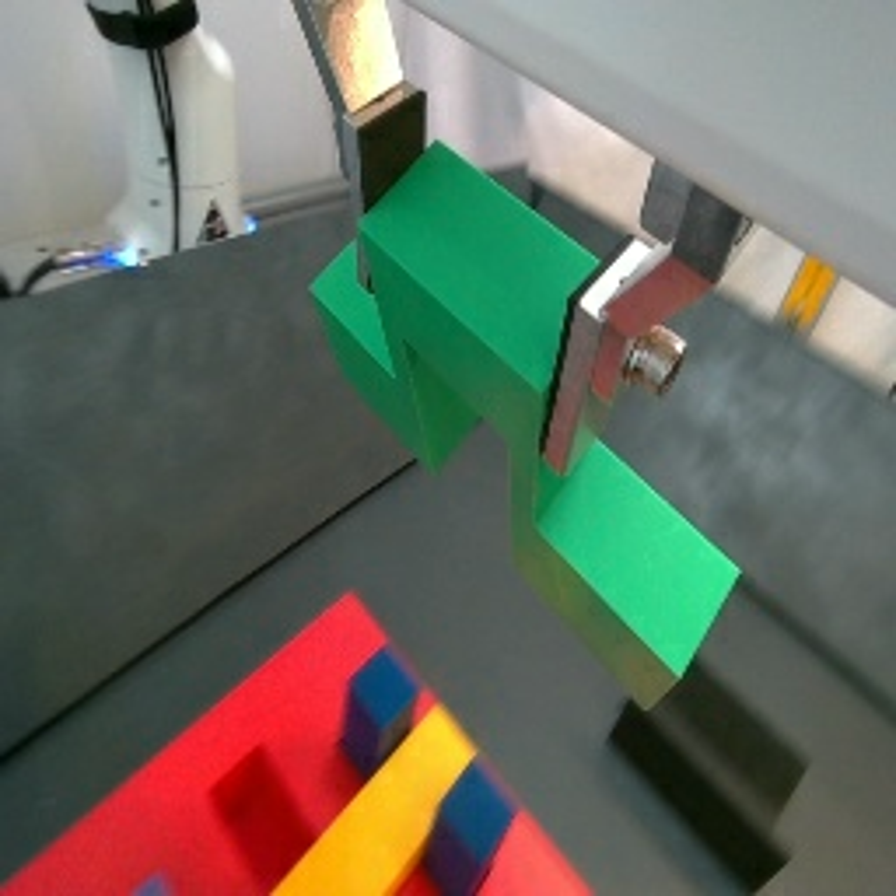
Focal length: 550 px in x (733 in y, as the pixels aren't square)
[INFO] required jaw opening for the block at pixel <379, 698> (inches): 2.1
